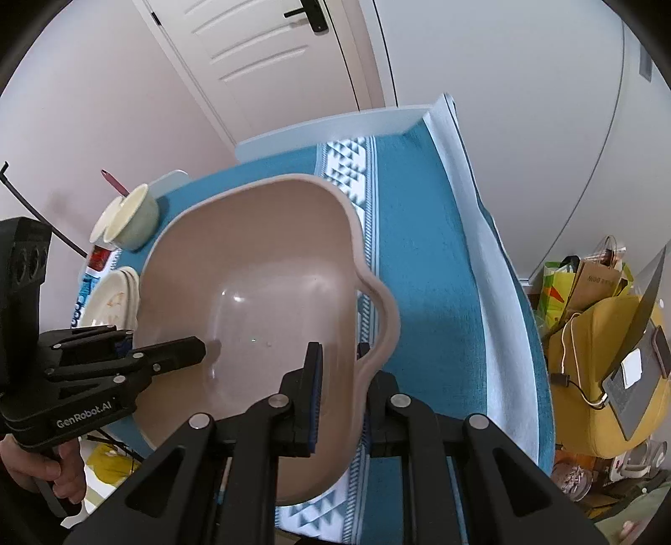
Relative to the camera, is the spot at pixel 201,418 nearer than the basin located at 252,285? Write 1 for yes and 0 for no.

1

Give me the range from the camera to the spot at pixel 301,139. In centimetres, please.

The camera is separated from the spot at pixel 301,139 by 28.2 cm.

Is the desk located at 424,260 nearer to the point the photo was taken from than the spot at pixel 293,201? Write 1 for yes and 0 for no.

0

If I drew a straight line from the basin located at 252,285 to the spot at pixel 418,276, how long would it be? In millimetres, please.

The estimated distance from the spot at pixel 418,276 to the basin located at 252,285 is 118 mm.

